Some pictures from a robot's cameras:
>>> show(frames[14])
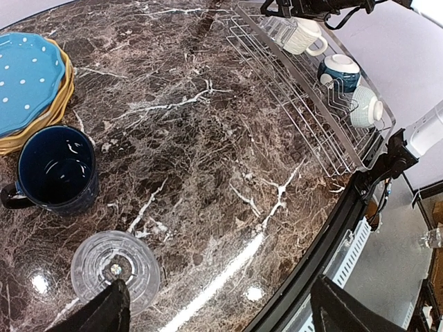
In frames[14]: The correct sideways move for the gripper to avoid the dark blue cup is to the right.
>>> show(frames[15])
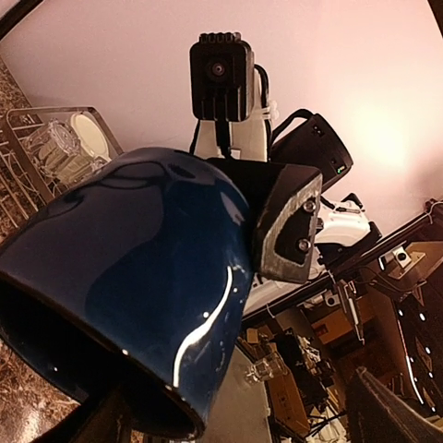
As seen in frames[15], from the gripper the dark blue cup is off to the left.
